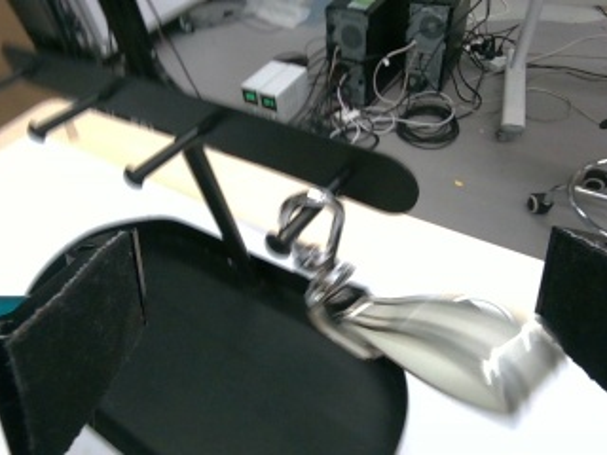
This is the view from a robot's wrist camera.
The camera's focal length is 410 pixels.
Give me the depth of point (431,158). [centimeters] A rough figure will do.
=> Point (431,158) lies at roughly 133 cm from the camera.
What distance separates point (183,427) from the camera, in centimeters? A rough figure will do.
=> The camera is separated from point (183,427) by 26 cm.
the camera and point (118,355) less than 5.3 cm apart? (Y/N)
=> N
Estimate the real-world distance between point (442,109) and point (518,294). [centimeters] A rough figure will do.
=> The distance from point (442,109) to point (518,294) is 130 cm.
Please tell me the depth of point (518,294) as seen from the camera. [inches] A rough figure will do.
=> From where the picture was taken, point (518,294) is about 13 in away.
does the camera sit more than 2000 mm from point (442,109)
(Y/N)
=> N
